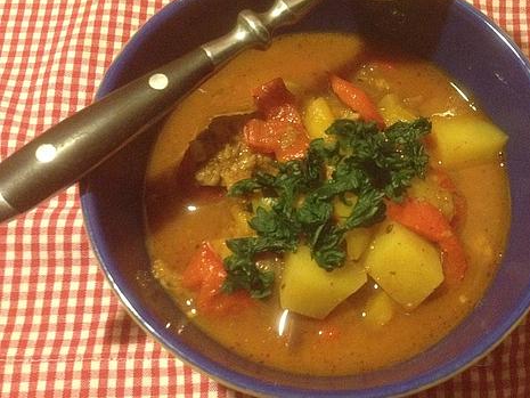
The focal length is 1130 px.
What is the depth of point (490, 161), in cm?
37.5
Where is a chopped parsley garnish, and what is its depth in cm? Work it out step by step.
Position in the image: (319, 188)
Endpoints: (223, 286), (426, 120)
Size in the image = √((426 − 223)² + (286 − 120)²) = 262 px
Real size ≈ 7.9 cm
Depth = focal length × real size / size in the image = 1130 × 7.9 / 262 = 34.1 cm
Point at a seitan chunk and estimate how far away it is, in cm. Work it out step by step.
Position in the image: (223, 154)
Endpoints: (187, 151), (271, 160)
Size in the image = √((271 − 187)² + (160 − 151)²) = 84 px
Real size ≈ 2.7 cm
Depth = focal length × real size / size in the image = 1130 × 2.7 / 84 = 36.3 cm
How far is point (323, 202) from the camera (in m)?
0.337
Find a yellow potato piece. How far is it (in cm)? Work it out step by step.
Position in the image: (317, 284)
Endpoints: (280, 285), (365, 282)
Size in the image = √((365 − 280)² + (285 − 282)²) = 85 px
Real size ≈ 2.5 cm
Depth = focal length × real size / size in the image = 1130 × 2.5 / 85 = 33.2 cm
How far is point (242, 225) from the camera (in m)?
0.352
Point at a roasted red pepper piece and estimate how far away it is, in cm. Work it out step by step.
Position in the image: (431, 232)
Endpoints: (390, 201), (465, 269)
Size in the image = √((465 − 390)² + (269 − 201)²) = 101 px
Real size ≈ 3.1 cm
Depth = focal length × real size / size in the image = 1130 × 3.1 / 101 = 34.7 cm
